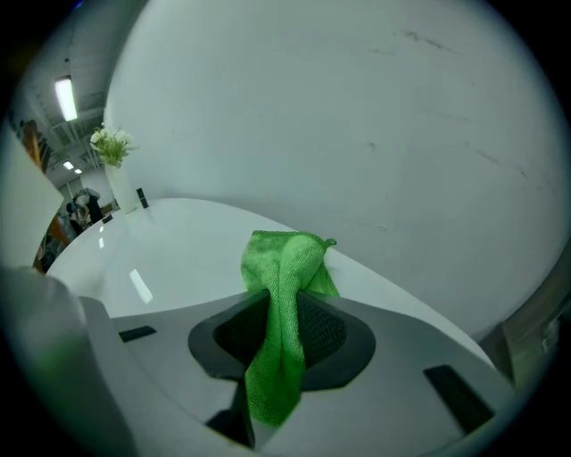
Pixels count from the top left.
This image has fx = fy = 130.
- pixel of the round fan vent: Not in this picture
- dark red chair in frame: Nope
- the spot at pixel (193,297) ↔ the spot at pixel (205,175) distance (mm): 304
- nearest to cam (the spot at pixel (348,169)|the spot at pixel (311,335)): spot at pixel (311,335)
- distance between the cloth located at (285,294) and the spot at pixel (343,245) (mm): 176
